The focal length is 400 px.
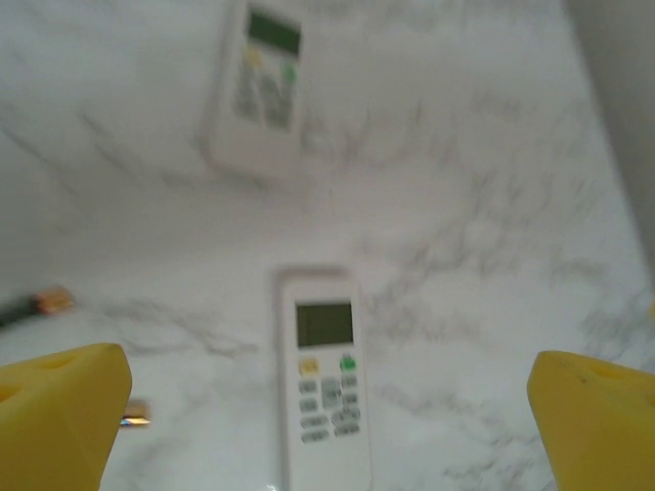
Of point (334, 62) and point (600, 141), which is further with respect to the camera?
point (600, 141)

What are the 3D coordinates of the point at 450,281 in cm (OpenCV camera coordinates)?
(9.8, 3.0, 31.5)

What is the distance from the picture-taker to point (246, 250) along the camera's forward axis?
248mm

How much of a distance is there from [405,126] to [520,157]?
13.4 centimetres

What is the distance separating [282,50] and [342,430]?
0.246 metres

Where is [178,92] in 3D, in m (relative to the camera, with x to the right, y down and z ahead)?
(-0.092, -0.094, 0.248)

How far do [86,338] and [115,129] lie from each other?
11.7 centimetres

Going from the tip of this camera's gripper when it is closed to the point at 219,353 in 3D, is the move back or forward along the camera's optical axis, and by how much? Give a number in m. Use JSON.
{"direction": "forward", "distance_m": 0.135}

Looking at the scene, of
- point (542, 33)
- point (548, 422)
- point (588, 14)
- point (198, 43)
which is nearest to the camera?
point (548, 422)

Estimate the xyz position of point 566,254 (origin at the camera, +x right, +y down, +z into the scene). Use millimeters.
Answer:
(232, 10, 384)

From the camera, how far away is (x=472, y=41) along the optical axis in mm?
382

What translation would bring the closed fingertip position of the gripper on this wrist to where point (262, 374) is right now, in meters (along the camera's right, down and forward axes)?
(-0.039, 0.049, 0.144)

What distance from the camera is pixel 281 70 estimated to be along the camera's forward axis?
0.264 meters

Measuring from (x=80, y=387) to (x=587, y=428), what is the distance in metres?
0.098

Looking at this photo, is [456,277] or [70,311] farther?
[456,277]

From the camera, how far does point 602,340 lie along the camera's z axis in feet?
1.257

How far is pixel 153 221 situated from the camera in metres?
0.228

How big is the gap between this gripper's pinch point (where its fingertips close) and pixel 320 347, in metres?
0.149

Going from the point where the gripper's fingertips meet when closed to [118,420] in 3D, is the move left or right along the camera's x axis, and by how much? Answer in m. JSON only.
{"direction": "left", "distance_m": 0.049}

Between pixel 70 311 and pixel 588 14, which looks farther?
pixel 588 14

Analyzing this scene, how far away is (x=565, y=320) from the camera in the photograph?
365mm

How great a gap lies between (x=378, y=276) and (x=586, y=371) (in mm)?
209

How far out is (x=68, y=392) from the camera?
0.074m

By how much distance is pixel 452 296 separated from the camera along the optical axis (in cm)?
31.2

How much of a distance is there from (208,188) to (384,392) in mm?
177

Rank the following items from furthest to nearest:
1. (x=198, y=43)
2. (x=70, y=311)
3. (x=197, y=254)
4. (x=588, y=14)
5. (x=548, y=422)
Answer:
(x=588, y=14) → (x=198, y=43) → (x=197, y=254) → (x=70, y=311) → (x=548, y=422)

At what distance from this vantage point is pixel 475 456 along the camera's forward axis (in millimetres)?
294
